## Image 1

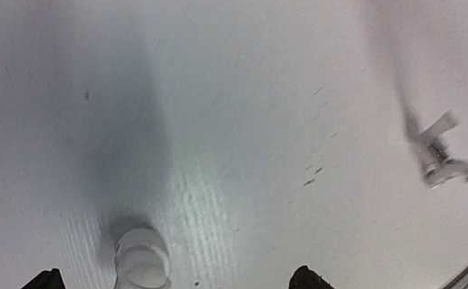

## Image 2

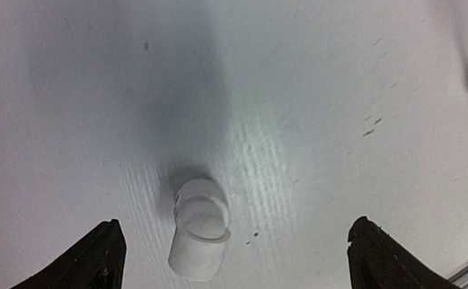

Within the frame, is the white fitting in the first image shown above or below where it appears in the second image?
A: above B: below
B
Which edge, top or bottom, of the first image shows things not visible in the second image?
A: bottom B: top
B
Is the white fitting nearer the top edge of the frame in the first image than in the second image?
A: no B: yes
A
